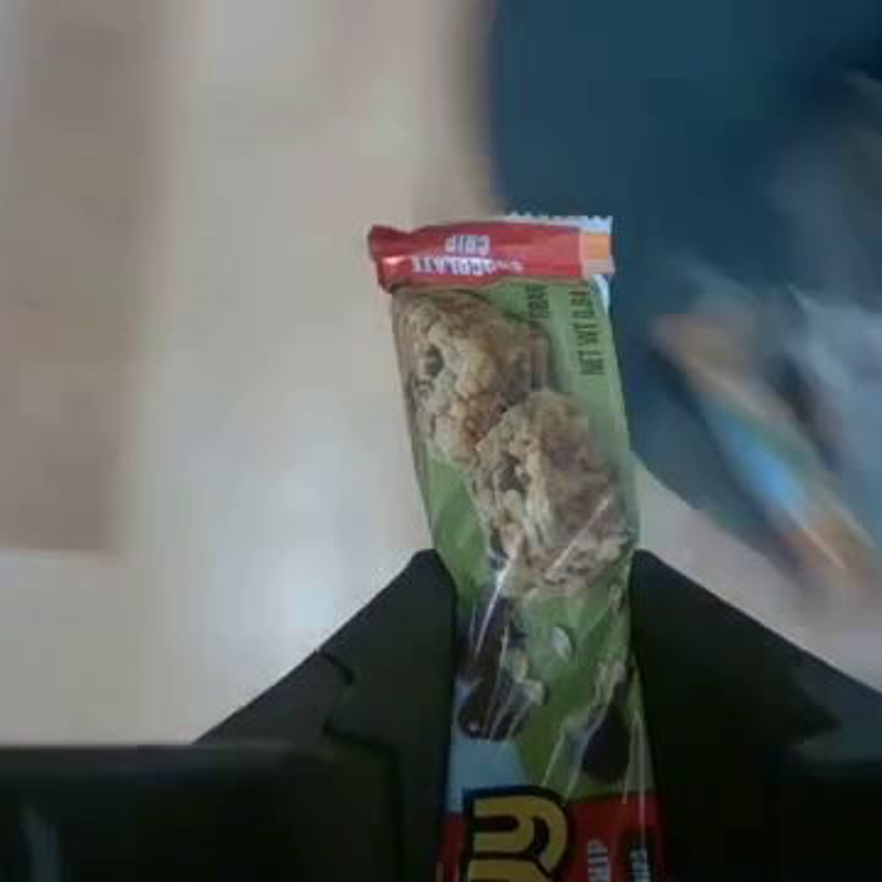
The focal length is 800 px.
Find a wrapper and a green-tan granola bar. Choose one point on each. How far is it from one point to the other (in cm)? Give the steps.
Wrapper: pixel (527, 674), depth ~ 8.9 cm
Green-tan granola bar: pixel (525, 466), depth ~ 10.1 cm
Gap in the image plane ~ 2.3 cm
Depth gap = 10.1 - 8.9 = 1.2 cm
Straight-line distance = sqrt(gap in the image plane**2 + depth gap**2) = sqrt(2.3**2 + 1.2**2) = 2.6 cm
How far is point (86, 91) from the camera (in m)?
0.24
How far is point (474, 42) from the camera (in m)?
0.31
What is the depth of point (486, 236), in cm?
11.6
